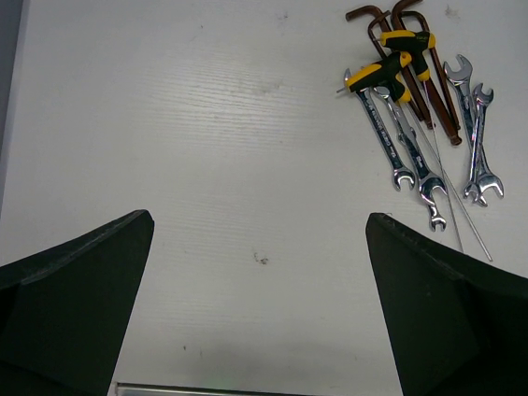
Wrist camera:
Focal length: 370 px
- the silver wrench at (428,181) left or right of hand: right
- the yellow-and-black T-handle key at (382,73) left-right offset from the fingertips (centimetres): 12.2 right
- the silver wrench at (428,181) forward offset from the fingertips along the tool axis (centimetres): 16.7
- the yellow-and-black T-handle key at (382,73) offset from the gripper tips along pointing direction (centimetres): 24.9
